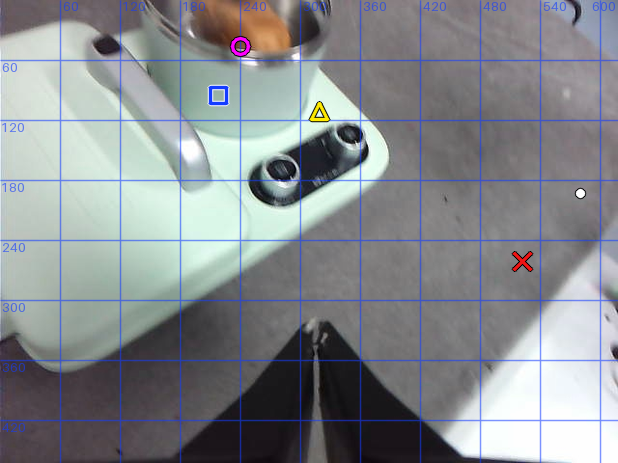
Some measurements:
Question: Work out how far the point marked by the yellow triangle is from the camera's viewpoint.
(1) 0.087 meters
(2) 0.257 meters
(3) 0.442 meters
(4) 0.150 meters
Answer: (3)

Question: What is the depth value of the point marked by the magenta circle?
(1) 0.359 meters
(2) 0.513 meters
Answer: (1)

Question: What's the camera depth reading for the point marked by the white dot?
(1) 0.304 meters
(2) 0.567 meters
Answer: (2)

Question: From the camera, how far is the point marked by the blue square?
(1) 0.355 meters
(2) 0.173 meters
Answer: (1)

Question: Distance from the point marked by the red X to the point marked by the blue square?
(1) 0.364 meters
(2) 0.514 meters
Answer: (1)

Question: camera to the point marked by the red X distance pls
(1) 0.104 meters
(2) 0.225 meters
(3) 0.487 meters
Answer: (3)

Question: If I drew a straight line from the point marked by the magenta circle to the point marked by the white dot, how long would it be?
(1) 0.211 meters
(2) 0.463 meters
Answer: (2)

